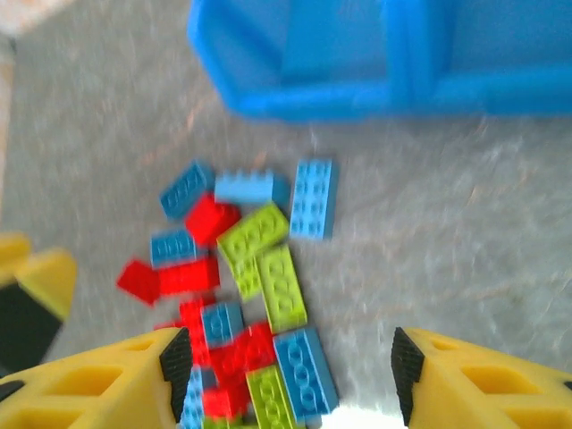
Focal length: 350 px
- What left-right and up-down translation of the end effector aligns it with the blue brick at pixel x=308, y=382, leaving depth alone?
- Right by 1.4cm and down by 16.4cm
- Does reaching the red lego brick at pixel x=211, y=218 mean moving the hand left or right?
- Left
- How far is the blue brick at pixel x=308, y=382 from me, looking through this camera?
- Roughly 27.0cm
- With 9cm more along my pointing direction, would I still be short of the lime-green lego brick at pixel x=287, y=313? (yes/no)
- Yes
- 12cm forward along the gripper axis — would that still leave it short of the red lego brick at pixel x=211, y=218? (yes/no)
- Yes
